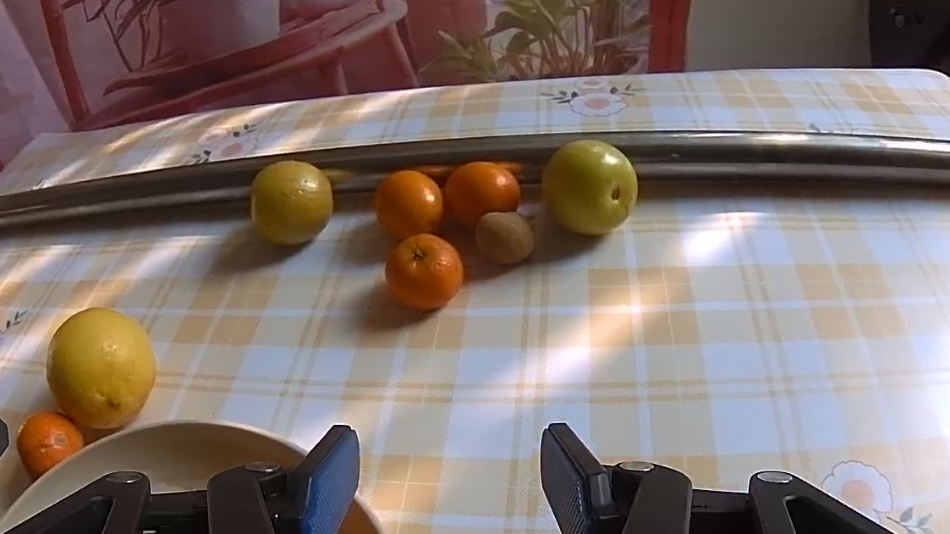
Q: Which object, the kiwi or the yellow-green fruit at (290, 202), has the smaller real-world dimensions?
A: the kiwi
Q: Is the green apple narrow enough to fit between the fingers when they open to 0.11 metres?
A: yes
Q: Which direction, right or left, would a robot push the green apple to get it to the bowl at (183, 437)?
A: left
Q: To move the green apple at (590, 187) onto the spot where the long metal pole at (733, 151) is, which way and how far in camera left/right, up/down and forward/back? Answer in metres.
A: right 0.088 metres; up 0.027 metres; forward 0.021 metres
